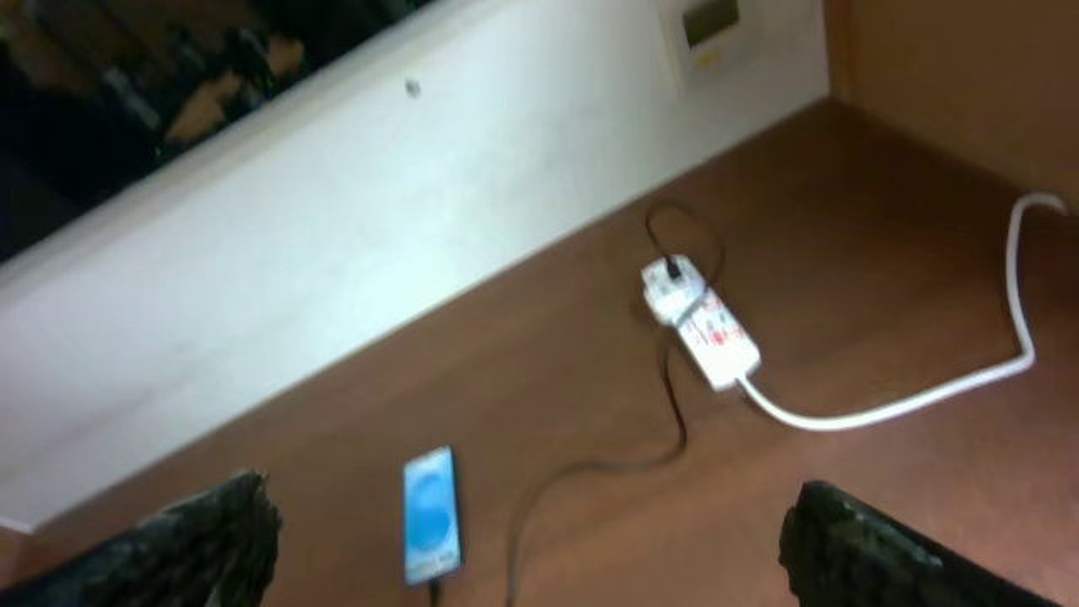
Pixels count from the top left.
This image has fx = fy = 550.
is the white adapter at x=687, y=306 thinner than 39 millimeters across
No.
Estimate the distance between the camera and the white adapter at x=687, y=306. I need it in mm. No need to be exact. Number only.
676
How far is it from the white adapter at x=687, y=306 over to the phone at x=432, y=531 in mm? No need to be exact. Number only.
412
